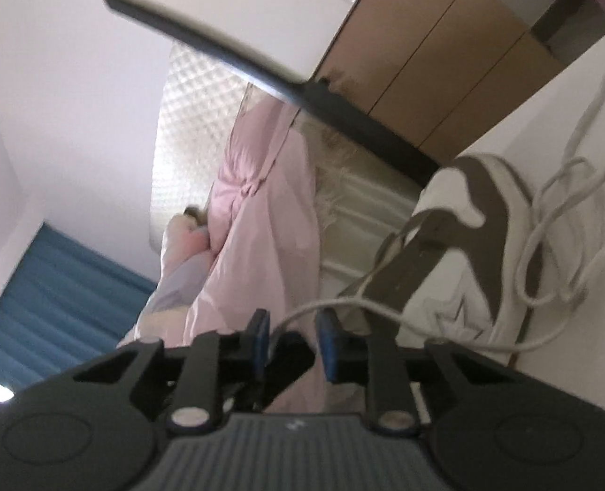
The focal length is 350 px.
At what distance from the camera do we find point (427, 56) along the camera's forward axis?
581 millimetres

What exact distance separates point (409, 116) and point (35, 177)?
9.856 ft

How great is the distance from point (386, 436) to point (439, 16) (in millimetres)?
679

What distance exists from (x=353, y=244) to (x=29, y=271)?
356.1 cm

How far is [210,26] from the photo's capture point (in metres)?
0.333

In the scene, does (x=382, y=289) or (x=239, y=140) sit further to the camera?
(x=239, y=140)

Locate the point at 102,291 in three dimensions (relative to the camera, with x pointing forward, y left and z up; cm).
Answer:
(301.5, 195.7, -46.9)

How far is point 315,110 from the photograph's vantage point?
15.00 inches

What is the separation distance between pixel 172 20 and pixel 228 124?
925 millimetres

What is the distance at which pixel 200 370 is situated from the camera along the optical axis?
7.3cm

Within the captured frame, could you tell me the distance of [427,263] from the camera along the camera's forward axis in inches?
7.46

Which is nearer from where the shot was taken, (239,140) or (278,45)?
(278,45)

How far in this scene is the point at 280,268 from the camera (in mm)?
626

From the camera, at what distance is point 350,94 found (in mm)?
699

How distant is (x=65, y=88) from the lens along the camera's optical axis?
143.4 centimetres

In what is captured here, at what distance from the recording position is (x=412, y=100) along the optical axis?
67.3 cm

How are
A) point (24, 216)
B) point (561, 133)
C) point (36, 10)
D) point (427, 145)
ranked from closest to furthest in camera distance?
point (561, 133)
point (427, 145)
point (36, 10)
point (24, 216)

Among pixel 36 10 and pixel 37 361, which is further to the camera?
pixel 37 361

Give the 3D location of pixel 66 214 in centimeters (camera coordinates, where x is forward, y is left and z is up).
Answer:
(262.7, 211.2, 26.7)

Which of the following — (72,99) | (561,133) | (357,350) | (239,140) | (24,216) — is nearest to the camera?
(357,350)

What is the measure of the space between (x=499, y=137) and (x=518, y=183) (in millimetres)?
100

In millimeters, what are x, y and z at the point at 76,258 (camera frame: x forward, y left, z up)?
(3036, 2297, -146)

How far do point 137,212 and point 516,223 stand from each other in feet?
7.734
